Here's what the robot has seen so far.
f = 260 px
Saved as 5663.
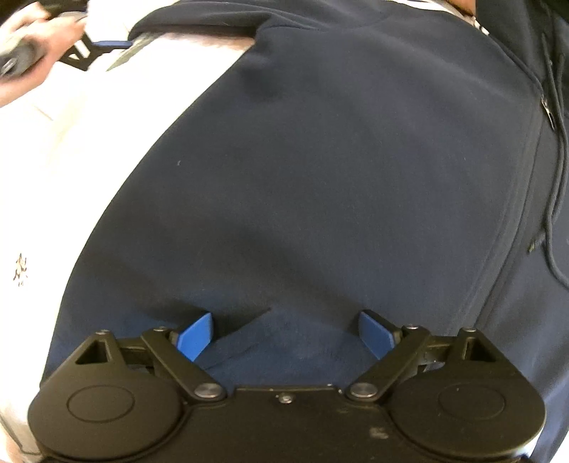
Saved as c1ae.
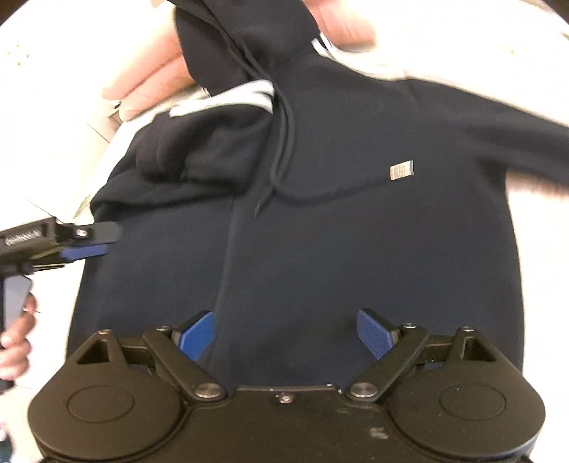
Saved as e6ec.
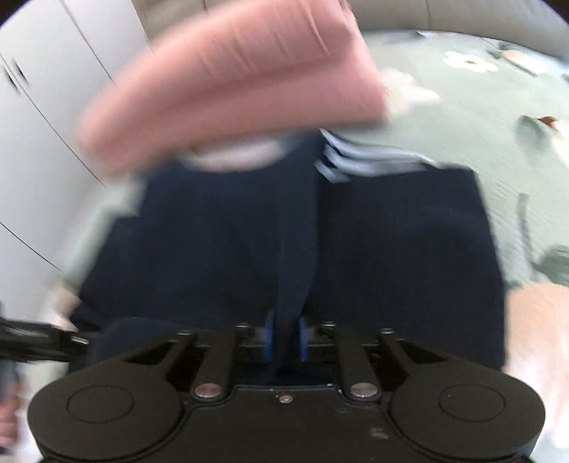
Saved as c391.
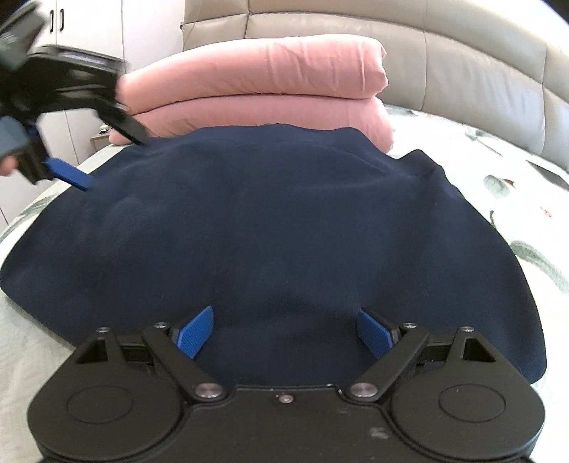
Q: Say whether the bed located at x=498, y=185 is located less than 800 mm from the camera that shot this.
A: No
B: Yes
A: B
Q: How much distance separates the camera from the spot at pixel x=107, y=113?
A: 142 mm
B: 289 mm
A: A
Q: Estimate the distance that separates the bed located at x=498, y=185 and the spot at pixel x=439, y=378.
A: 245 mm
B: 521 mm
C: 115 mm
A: B
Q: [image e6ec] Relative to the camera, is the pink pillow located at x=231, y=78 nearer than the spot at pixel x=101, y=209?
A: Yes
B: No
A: A
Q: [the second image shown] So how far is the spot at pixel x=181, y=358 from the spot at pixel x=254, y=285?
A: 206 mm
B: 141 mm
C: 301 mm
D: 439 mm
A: B
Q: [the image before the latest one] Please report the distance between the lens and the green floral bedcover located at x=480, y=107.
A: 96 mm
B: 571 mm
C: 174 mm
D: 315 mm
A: D
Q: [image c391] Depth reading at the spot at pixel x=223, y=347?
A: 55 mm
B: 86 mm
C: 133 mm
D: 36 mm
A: C
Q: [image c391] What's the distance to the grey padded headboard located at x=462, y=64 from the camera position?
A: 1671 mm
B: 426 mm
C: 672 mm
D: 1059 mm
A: C
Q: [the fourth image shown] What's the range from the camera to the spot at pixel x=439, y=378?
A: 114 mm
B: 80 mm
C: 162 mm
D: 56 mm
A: D
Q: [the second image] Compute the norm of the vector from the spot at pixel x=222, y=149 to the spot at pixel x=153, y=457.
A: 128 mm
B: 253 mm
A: B
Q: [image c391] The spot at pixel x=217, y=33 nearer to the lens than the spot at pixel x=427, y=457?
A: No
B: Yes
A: A
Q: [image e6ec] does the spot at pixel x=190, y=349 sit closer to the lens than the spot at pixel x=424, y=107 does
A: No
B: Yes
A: B
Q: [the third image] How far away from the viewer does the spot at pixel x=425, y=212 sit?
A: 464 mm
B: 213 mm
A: B
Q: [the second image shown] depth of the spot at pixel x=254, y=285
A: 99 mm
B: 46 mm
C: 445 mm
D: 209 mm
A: D
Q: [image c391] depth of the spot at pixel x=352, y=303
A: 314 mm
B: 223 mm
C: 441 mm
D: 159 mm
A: D
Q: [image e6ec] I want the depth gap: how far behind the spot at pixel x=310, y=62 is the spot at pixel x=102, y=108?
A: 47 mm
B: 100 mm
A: B
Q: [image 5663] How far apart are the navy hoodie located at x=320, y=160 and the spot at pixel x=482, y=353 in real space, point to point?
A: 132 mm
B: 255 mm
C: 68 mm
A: A
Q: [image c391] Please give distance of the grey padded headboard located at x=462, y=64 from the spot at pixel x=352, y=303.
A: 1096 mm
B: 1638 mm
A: A
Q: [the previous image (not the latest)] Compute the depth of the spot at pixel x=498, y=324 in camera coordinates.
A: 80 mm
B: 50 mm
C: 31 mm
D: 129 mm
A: D
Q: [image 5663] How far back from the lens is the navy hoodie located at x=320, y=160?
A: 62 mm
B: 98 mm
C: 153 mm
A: C
